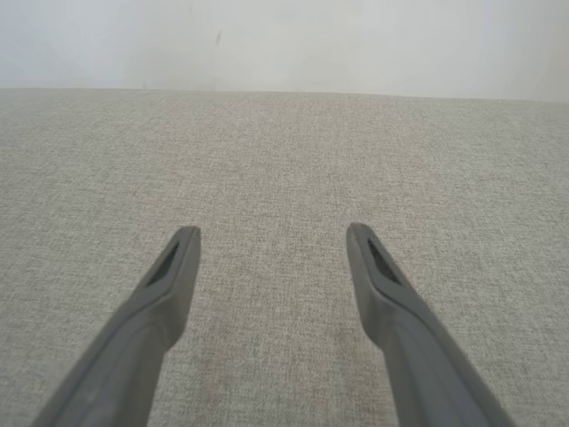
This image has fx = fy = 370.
Do you think the point at 342,56 or the point at 436,283 is closer to the camera?
the point at 436,283

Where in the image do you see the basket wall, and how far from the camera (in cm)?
not in frame

Locate a white wall with one point.
285,4

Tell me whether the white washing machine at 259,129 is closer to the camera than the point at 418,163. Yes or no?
not found

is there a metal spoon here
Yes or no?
no

At what distance from the camera does the point at 130,28 appear? I need it in cm.
49 cm

